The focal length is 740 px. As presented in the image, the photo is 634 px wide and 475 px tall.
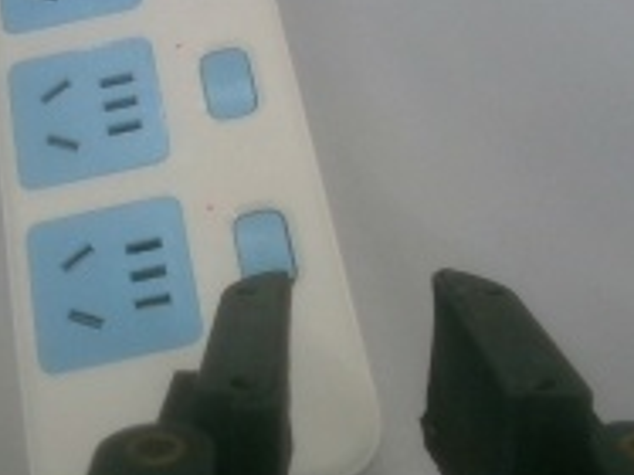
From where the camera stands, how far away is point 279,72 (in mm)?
173

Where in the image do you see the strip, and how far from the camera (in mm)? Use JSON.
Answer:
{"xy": [140, 181], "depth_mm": 162}

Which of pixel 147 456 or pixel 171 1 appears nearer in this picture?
pixel 147 456

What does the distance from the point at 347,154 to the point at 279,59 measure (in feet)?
0.11

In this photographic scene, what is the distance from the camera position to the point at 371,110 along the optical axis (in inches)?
7.96

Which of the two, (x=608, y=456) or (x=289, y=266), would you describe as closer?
(x=608, y=456)

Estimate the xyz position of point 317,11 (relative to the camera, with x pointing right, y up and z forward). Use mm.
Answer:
(0, 64, 213)

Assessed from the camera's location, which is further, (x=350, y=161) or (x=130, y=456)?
(x=350, y=161)

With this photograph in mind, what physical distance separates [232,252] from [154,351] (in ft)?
0.09

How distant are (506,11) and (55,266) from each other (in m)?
0.14

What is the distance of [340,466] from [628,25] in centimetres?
15.0

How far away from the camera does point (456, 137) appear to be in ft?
0.65

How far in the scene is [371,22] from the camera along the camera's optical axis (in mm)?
212

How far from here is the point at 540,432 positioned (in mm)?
73

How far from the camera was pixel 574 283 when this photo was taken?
0.606ft

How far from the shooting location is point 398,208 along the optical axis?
192mm

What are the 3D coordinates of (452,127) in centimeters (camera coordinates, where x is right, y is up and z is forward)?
(3.6, 2.9, 20.0)

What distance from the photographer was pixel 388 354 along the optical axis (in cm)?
17.8
